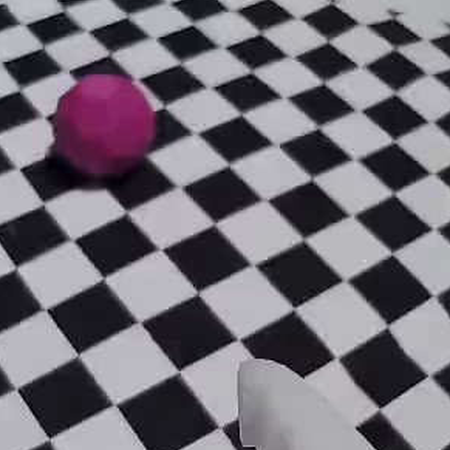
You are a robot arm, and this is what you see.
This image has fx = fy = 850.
Estimate the ball at pixel (104,122)'s real width, not how big it looks in the image. Tell me briefly.
Maybe 3.4 centimeters.

The ball at pixel (104,122) is how far from the camera? Tell me briefly.
Close to 26.3 centimeters.

